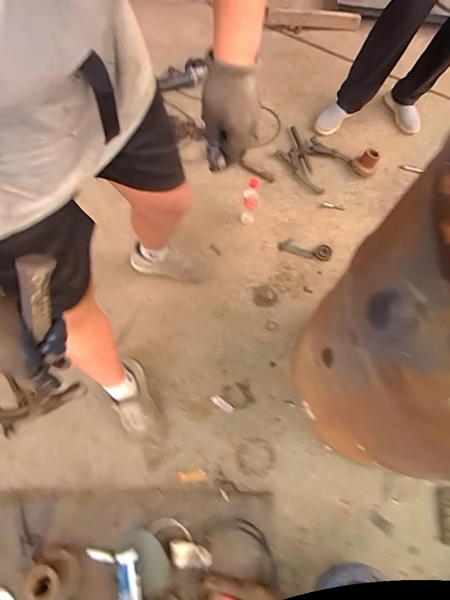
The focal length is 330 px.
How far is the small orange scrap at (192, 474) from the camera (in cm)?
102.0
